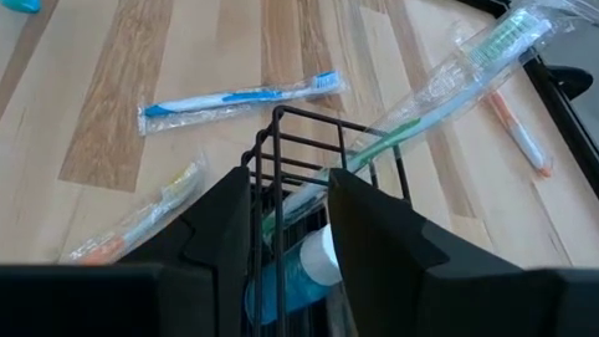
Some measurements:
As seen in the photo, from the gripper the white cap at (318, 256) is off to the right.
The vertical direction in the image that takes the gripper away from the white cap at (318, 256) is up.
